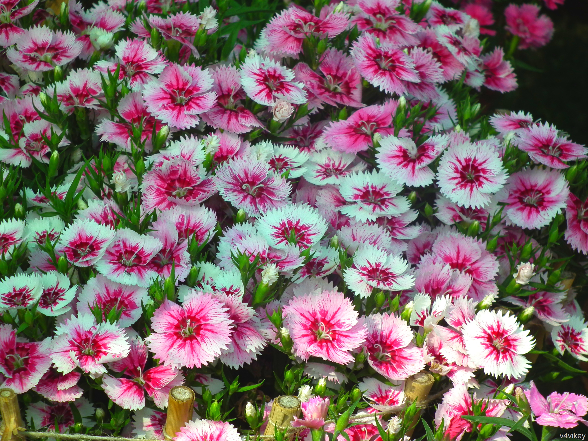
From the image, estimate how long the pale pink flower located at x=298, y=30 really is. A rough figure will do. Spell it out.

four centimetres

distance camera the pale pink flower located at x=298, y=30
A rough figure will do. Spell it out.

forty-one centimetres

